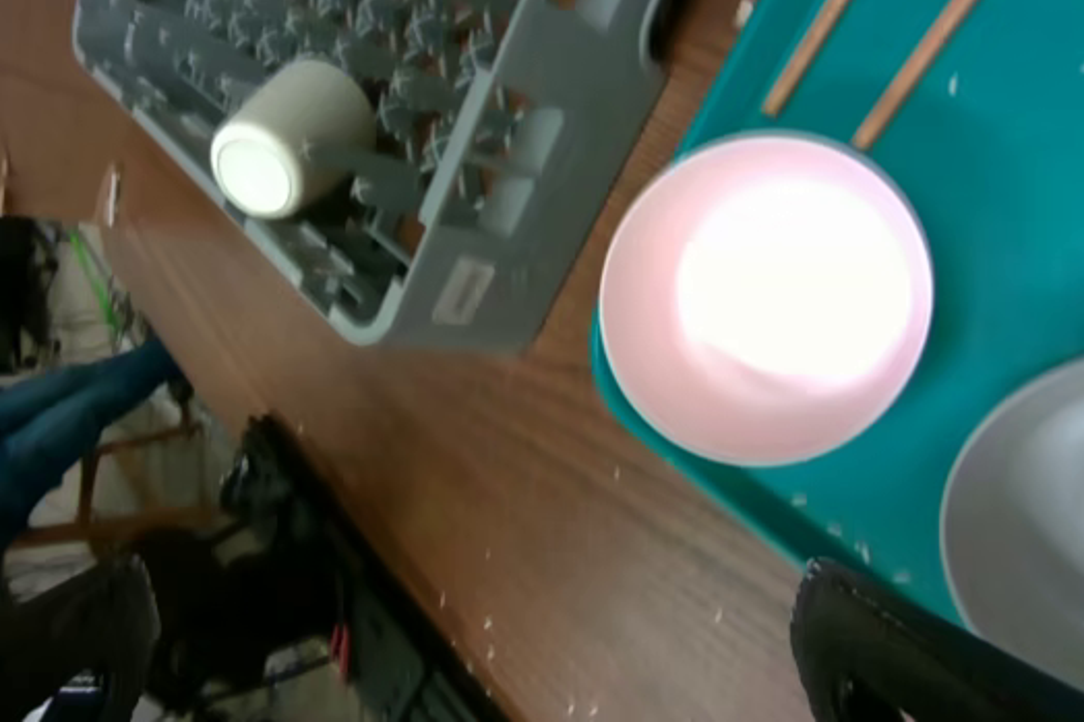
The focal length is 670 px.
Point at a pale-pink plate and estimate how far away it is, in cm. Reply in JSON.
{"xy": [768, 278], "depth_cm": 26.7}
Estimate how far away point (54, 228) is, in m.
3.274
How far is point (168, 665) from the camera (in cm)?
34.8
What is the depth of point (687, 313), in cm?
28.8
